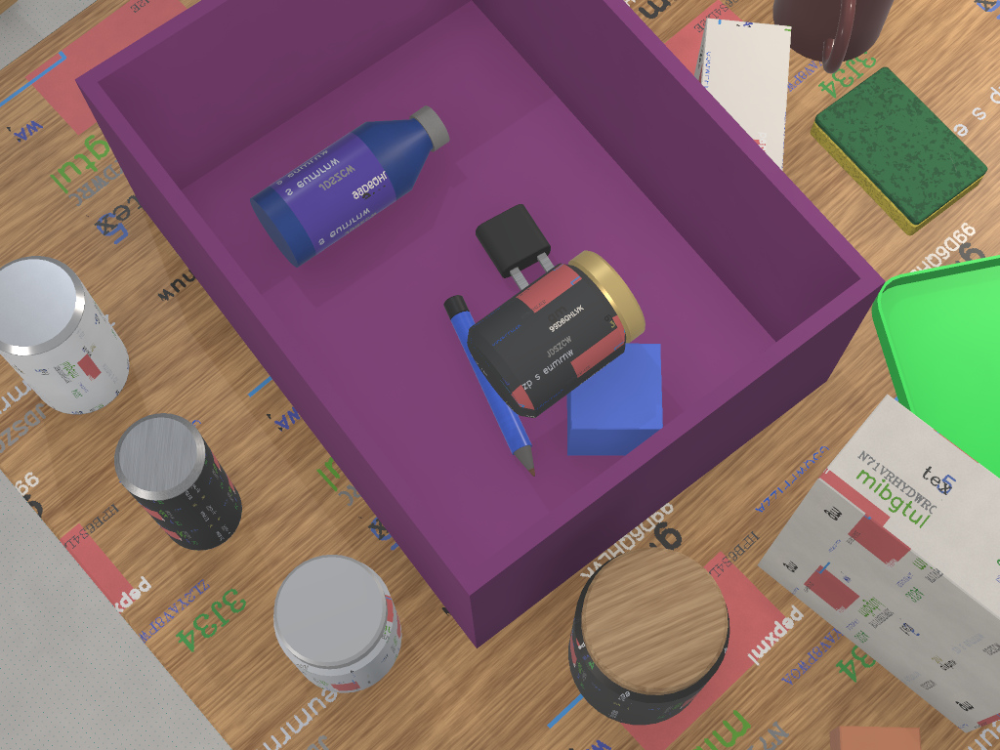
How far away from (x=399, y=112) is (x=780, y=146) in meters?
0.280

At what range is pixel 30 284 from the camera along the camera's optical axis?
2.998 feet

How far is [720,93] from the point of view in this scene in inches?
39.69

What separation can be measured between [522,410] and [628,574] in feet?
0.416

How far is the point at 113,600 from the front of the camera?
38.19 inches

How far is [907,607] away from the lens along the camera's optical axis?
835 millimetres

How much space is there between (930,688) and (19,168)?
72.1 cm

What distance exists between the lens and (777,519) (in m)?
0.985

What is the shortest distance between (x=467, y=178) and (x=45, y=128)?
31.2 cm

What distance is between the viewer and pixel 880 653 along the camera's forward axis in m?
0.934

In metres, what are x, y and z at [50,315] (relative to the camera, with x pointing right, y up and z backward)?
(-0.274, 0.036, -0.907)

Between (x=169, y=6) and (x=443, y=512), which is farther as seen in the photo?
(x=169, y=6)

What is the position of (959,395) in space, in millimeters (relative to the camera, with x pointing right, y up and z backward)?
(312, -14, -1010)

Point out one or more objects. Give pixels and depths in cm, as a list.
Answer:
- sponge (897,150): 105.0 cm
- bottle (347,184): 100.8 cm

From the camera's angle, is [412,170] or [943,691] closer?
[943,691]

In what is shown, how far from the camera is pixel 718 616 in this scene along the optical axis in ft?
2.736

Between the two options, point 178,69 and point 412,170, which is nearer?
point 178,69

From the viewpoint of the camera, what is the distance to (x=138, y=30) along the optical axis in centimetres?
111.7
